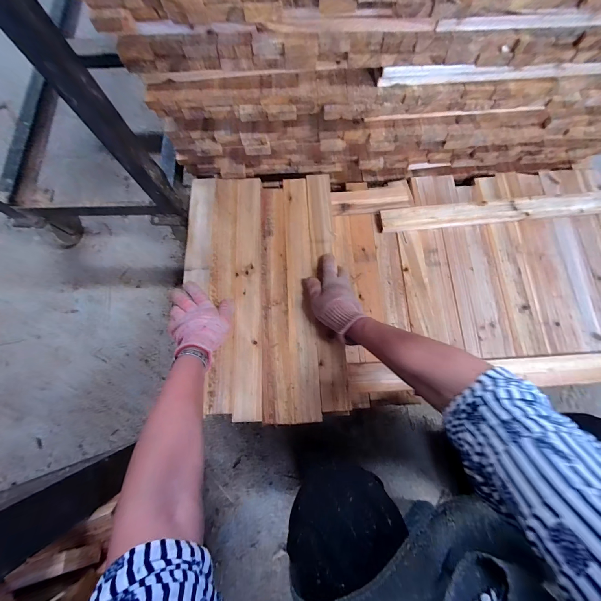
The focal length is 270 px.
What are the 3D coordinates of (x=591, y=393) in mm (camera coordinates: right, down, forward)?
(753, 241, 696)

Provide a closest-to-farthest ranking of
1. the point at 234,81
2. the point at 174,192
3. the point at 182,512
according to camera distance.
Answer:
1. the point at 182,512
2. the point at 234,81
3. the point at 174,192

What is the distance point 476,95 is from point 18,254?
1.340m

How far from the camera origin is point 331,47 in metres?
0.425

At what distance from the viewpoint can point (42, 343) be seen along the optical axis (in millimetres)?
761

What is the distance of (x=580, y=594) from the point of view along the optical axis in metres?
0.151

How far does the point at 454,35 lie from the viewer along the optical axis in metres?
0.413

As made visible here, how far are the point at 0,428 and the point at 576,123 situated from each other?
1519 millimetres

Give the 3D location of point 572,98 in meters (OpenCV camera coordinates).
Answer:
(0.494, -0.366, 0.488)

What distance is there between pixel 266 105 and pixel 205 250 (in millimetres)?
296

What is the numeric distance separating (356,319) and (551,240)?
559 millimetres

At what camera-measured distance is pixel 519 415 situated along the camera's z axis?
9.32 inches

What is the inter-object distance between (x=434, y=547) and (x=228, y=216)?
0.634 meters

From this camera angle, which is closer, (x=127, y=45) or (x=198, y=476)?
(x=198, y=476)

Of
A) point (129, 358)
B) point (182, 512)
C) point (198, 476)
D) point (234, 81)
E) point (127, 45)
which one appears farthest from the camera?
point (129, 358)

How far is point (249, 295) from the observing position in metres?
0.534

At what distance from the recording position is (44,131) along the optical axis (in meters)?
0.742

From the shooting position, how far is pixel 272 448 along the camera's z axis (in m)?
0.682

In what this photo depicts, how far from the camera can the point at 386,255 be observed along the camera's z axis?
623mm

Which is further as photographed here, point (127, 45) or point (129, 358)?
point (129, 358)

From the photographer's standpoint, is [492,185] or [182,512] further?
[492,185]

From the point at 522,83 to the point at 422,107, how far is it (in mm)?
170

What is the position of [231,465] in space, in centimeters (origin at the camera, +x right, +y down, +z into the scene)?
(-17.2, 41.1, 67.1)
